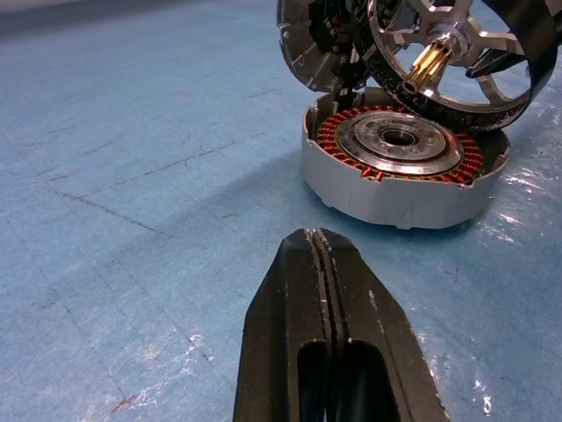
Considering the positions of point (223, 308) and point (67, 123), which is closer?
point (223, 308)

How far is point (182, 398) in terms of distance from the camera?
10.6 centimetres

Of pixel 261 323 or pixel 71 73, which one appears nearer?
pixel 261 323

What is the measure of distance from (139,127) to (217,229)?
116 mm

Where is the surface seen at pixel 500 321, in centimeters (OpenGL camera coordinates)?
(7.9, -3.9, -12.3)

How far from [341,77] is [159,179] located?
11.2 cm

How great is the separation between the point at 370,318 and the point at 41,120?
26.8cm

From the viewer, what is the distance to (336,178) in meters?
0.148

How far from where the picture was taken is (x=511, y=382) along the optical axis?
10.7 centimetres

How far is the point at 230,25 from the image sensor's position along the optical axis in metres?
0.398

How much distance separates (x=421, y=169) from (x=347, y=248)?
83 mm

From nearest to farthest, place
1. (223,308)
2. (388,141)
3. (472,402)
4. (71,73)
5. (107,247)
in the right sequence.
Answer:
(472,402)
(223,308)
(107,247)
(388,141)
(71,73)

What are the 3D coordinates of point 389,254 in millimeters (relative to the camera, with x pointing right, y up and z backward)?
(46, -17, -148)

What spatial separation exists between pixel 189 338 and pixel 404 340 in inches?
3.26

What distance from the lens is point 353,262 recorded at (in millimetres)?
79

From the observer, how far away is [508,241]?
151mm

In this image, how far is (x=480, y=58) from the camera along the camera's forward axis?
0.493ft

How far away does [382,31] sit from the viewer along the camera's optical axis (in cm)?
15.3

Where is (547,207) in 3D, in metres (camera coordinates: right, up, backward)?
(0.131, 0.003, -0.168)

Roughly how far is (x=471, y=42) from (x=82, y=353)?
0.190 m

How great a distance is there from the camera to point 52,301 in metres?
0.132

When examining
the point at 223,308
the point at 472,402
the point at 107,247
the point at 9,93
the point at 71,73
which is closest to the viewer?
the point at 472,402

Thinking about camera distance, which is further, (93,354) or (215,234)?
(215,234)
